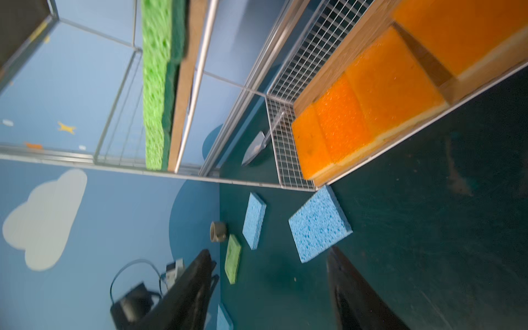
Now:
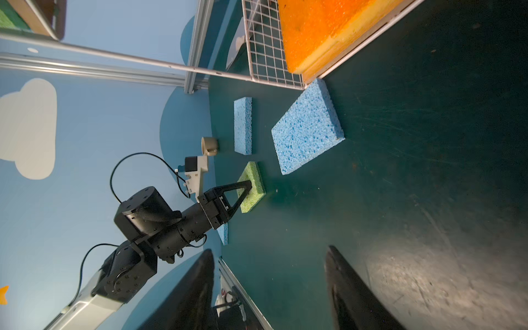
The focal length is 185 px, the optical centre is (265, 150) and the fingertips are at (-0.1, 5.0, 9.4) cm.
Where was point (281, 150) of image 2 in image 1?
[299, 239]
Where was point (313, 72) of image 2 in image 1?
[322, 180]
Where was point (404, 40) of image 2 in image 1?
[388, 166]
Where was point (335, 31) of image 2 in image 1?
[336, 161]
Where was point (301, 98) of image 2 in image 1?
[314, 198]
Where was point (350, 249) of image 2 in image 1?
out of view
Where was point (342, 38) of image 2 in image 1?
[341, 164]
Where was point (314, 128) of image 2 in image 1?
[327, 222]
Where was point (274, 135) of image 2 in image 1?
[291, 225]
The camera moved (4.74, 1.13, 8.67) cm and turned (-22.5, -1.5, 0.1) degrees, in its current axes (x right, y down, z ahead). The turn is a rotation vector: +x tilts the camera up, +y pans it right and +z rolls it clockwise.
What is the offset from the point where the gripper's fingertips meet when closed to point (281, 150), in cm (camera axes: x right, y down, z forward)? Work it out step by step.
In image 1: (299, 239)
Lens distortion: small
Corrected for the turn = (299, 239) rotated by (22.5, 1.5, -0.1) degrees = (301, 160)
Disparity in x = 301 − 281 = 20 px
Pixels from centre = 301 − 265 = 36 px
Depth = (focal length × move right − pixels from centre × move ahead) / disparity = (185 × 4.74 − 36 × 8.67) / 20 = (876.9 − 312.12) / 20 = 564.78 / 20 = 28.2 cm
Right of the camera = (x − centre x) × depth / focal length = (281 − 265) × 28.2 / 185 = 2.4 cm
Down from the camera = (y − centre y) × depth / focal length = (150 − 150) × 28.2 / 185 = 0.0 cm
From the fingertips = (right, down, depth) − fingertips = (2.4, 0.0, 28.2) − (-0.1, 5.0, 9.4) = (2.5, -5.0, 18.8) cm
Between the fingers? no
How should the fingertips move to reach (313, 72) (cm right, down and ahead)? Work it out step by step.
In image 1: (322, 180)
Lens distortion: small, but non-square pixels can throw off triangulation
Depth by eye ≈ 22.3 cm
Right of the camera ≈ 5.7 cm
Down from the camera ≈ -8.8 cm
From the fingertips = (right, down, depth) − fingertips = (5.7, -8.8, 22.3) − (-0.1, 5.0, 9.4) = (5.8, -13.8, 12.9) cm
Between the fingers? no
